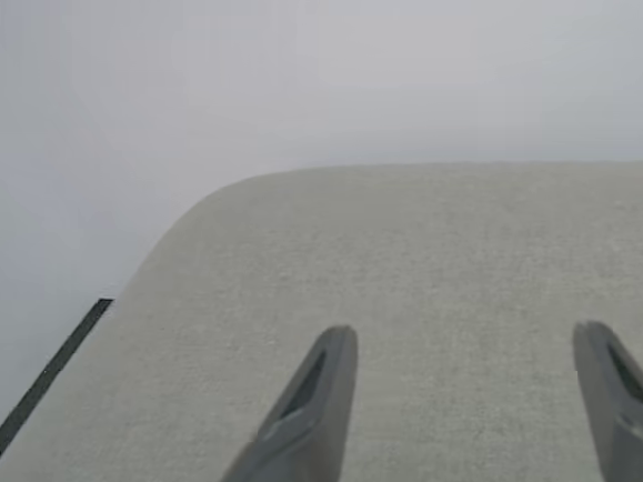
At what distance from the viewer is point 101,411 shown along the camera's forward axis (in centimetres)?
33.3

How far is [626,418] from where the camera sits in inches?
2.68

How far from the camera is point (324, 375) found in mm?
90

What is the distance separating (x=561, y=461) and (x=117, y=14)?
0.585 m

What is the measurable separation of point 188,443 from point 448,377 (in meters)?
0.133

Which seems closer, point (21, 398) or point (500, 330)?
point (500, 330)

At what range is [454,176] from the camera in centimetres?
43.0

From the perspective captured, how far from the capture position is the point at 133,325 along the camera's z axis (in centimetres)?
39.0

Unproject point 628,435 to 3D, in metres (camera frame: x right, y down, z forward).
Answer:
(0.041, 0.027, 0.067)

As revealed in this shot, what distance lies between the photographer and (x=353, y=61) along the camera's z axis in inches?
22.29

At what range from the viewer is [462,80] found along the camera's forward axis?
0.543 meters

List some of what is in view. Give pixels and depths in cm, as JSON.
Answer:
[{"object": "grey cushion", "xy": [538, 229], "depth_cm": 34.5}]

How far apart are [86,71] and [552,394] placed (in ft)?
1.946

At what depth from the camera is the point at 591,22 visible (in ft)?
1.552

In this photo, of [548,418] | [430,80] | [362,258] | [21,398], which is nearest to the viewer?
[548,418]

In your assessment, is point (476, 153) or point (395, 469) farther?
point (476, 153)

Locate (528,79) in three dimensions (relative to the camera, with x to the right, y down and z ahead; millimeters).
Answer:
(203, -165, 523)

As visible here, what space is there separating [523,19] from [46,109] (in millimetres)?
520
